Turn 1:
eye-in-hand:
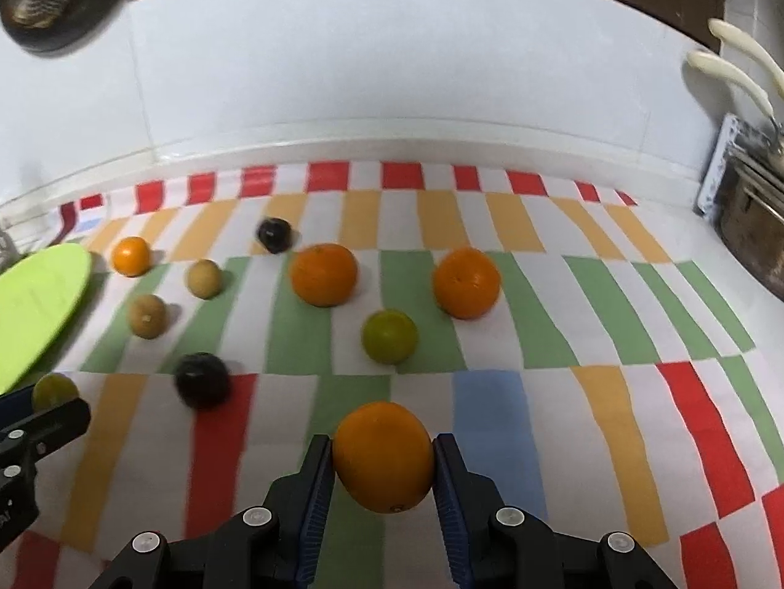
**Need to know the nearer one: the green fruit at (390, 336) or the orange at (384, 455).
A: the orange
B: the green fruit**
A

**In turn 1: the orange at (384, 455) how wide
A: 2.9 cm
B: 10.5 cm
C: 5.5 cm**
A

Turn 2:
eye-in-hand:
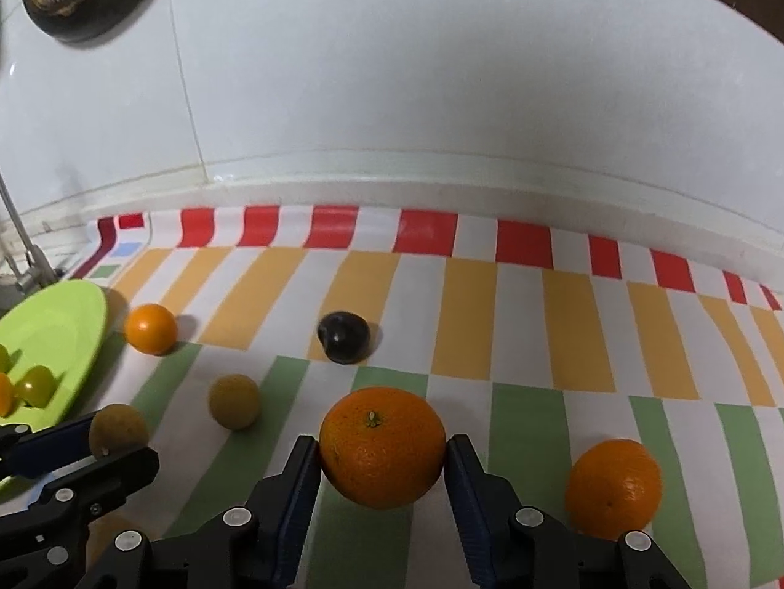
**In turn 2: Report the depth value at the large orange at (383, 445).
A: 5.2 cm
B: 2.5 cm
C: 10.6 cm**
C

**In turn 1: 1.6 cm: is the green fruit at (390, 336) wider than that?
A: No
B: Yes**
B

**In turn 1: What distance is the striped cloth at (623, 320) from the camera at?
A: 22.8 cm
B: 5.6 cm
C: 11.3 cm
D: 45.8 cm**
A

